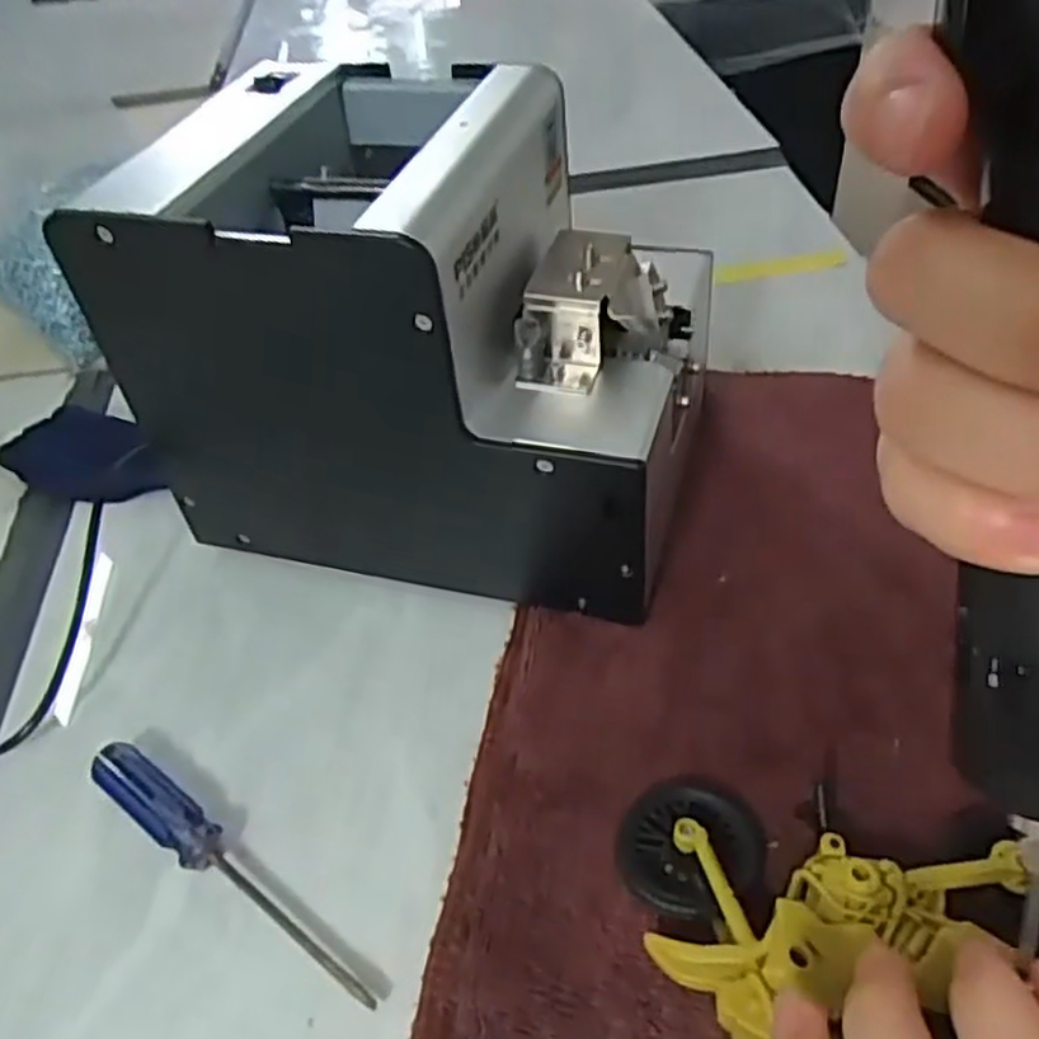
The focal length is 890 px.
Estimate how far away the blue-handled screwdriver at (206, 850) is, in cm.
26.1
